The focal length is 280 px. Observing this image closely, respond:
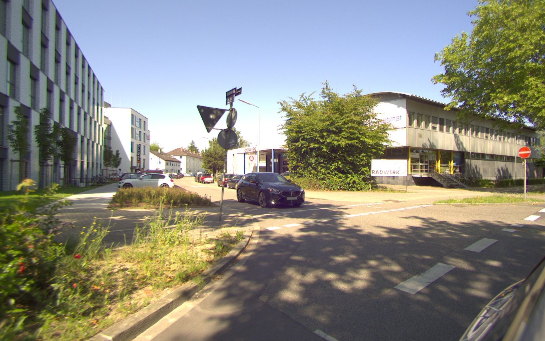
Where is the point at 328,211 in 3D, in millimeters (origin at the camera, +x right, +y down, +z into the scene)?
(2112, 1505, 9971)

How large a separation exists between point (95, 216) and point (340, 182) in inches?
684

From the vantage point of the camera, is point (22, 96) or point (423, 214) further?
point (22, 96)

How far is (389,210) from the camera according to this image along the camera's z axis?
1044 cm

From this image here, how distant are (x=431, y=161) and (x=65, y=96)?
43260 mm

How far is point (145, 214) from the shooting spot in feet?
29.0

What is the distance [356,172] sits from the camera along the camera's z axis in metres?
22.3

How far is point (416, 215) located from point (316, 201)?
567 centimetres

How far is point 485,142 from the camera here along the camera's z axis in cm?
3721

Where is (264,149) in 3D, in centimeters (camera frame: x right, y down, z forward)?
(-69, -251, 4030)

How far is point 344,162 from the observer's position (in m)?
21.9

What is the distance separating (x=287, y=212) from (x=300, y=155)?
14.0m

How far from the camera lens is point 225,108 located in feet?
27.3

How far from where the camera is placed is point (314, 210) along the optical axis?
10.2 meters

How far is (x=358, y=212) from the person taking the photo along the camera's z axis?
991 centimetres

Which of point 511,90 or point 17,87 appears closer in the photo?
point 511,90

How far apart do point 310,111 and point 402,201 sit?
1296 cm

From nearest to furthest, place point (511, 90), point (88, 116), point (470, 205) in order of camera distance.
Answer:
point (470, 205)
point (511, 90)
point (88, 116)

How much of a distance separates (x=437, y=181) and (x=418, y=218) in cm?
2722

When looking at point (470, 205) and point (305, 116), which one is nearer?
point (470, 205)

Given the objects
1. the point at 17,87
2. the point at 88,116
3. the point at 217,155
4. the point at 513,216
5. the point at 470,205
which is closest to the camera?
the point at 513,216

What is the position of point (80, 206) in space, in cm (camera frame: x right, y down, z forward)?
(-680, 137, 1015)

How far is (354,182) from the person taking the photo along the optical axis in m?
22.2
